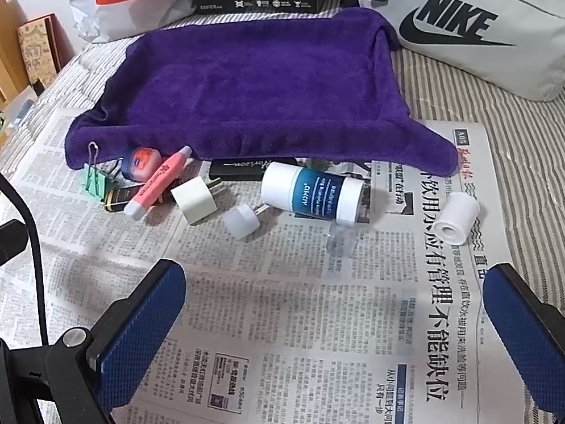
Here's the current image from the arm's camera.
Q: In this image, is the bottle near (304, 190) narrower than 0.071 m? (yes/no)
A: yes
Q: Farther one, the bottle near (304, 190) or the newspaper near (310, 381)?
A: the bottle
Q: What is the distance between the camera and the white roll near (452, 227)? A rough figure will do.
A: 25 cm
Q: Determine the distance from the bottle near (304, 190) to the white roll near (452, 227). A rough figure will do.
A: 11 cm
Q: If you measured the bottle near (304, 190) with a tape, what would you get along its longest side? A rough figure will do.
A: 8 cm
